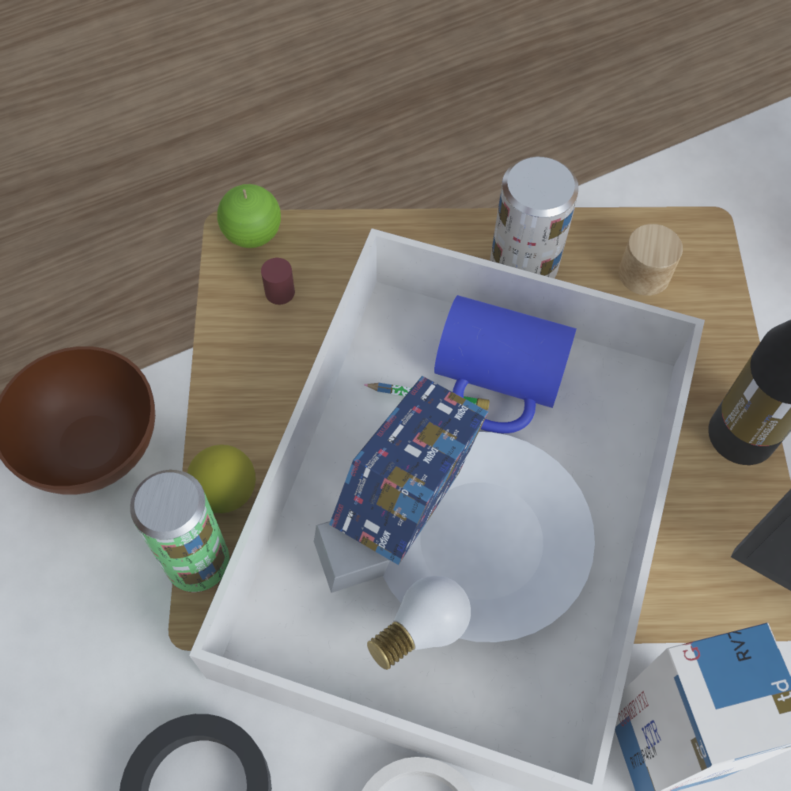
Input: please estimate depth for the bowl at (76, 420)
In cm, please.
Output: About 87.8 cm
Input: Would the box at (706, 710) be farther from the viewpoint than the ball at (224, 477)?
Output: No
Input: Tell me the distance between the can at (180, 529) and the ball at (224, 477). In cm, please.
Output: About 10.8 cm
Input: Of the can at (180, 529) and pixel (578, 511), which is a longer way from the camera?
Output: Pixel (578, 511)
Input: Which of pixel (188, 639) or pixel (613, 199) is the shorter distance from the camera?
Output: Pixel (188, 639)
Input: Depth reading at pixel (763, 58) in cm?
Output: About 200.7 cm
